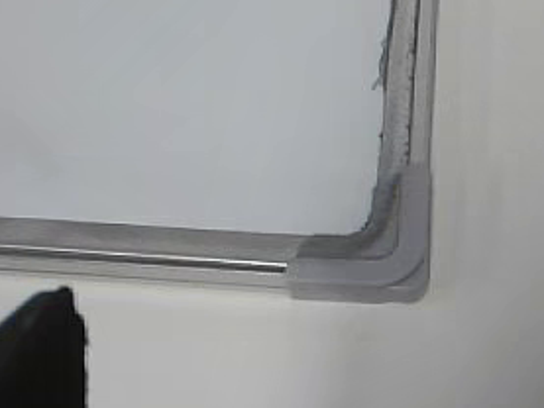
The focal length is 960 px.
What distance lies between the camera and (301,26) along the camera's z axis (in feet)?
1.249

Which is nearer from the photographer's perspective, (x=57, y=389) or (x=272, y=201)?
(x=57, y=389)

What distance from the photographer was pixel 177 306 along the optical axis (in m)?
0.344

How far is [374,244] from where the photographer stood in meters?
0.329

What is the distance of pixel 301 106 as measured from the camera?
364mm

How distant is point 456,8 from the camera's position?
1.249 feet

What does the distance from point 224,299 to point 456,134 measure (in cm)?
10.5

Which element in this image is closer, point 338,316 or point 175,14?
point 338,316

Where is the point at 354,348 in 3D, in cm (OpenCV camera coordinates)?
(2.8, 4.9, 32.8)

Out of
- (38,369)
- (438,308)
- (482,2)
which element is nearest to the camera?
(38,369)

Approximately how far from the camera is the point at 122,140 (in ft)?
1.210

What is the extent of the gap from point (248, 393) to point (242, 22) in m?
0.148

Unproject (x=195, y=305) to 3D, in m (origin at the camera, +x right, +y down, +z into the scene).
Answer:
(-0.027, 0.035, 0.343)

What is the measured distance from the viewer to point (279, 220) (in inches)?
13.57

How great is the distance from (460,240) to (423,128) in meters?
0.044

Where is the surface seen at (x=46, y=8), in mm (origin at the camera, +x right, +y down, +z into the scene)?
(-93, -81, 402)

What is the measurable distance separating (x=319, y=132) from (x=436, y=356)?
0.307 ft

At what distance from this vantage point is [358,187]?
1.137ft

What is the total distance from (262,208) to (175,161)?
0.039m

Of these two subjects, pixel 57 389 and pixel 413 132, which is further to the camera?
pixel 413 132

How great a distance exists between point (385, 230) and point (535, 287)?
0.054m

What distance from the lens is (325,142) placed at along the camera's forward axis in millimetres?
356

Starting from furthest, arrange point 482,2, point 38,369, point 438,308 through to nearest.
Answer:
point 482,2
point 438,308
point 38,369
